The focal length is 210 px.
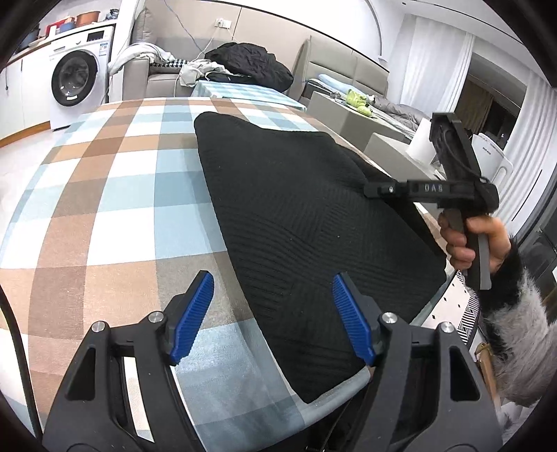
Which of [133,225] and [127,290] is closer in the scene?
[127,290]

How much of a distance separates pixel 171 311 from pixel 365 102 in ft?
4.458

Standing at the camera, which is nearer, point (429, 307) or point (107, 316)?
point (107, 316)

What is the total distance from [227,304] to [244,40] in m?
2.983

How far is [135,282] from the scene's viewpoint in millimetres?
143

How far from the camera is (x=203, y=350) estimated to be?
4.83 inches

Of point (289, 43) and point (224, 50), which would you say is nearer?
point (224, 50)

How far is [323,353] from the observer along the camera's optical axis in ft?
0.412

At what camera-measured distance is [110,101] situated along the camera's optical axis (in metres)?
1.300

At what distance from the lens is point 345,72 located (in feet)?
8.231

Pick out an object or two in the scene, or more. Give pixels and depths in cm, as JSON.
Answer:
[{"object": "tabletop", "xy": [105, 194], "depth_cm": 19.7}, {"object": "black cloth", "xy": [306, 222], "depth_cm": 23.1}]

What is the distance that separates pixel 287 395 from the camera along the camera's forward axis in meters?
0.110

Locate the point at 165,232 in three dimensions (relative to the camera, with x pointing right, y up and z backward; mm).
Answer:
(-104, -15, -190)

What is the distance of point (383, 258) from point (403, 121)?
3036 millimetres

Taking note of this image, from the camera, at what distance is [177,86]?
143.3 cm

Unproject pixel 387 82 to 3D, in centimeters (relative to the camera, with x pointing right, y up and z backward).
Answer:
(208.7, 242.6, -288.3)

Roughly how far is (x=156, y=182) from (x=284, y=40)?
10.066ft

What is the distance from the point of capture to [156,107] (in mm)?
448
